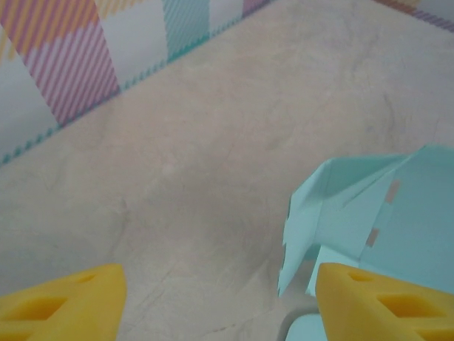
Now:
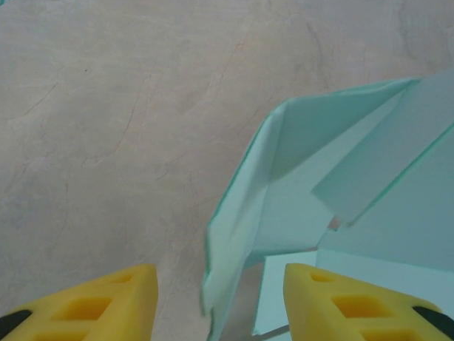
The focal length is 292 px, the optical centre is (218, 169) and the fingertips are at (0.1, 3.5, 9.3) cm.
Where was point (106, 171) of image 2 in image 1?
[209, 182]
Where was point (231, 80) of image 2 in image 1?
[310, 132]
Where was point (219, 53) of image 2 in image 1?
[304, 111]
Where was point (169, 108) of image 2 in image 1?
[259, 146]
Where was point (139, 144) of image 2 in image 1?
[234, 167]
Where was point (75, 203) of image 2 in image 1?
[187, 198]
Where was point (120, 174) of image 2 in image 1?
[218, 185]
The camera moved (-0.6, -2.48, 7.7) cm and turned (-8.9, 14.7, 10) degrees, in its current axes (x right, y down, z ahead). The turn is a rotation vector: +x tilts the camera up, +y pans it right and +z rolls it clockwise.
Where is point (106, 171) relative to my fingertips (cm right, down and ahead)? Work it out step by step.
Match in image 1: (209, 182)
Lens distortion: small
Corrected for the turn = (209, 182) rotated by (8.9, -14.7, -10) degrees = (130, 144)
Shift in y = 144 - 171 = -27 px
Pixels from centre = 144 - 169 = -25 px
Depth = (focal length * move down - pixels from centre * move ahead) / shift = (292 * (-2.48) - (-25) * 7.7) / (-27) = (-724.16 - (-192.5)) / (-27) = -531.66 / (-27) = 19.7 cm
Right of the camera = (x - centre x) * depth / focal length = (106 - 218) * 19.7 / 292 = -7.6 cm
Down from the camera = (y - centre y) * depth / focal length = (171 - 169) * 19.7 / 292 = 0.1 cm
Offset = (right, down, depth) - fingertips = (-7.6, 0.1, 19.7) - (0.1, 3.5, 9.3) = (-7.7, -3.4, 10.4) cm
Between the fingers? no
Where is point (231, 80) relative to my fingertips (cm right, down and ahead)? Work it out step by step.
Match in image 1: (310, 132)
Lens distortion: small
Corrected for the turn = (310, 132) rotated by (8.9, -14.7, -10) degrees = (223, 78)
Shift in x = 223 - 231 = -8 px, too small to triangulate
Depth by eye ~ 25.8 cm
Right of the camera = (x - centre x) * depth / focal length = (231 - 218) * 25.8 / 292 = 1.1 cm
Down from the camera = (y - centre y) * depth / focal length = (80 - 169) * 25.8 / 292 = -7.9 cm
Offset = (right, down, depth) - fingertips = (1.1, -7.9, 25.8) - (0.1, 3.5, 9.3) = (1.0, -11.4, 16.5) cm
Between the fingers? no
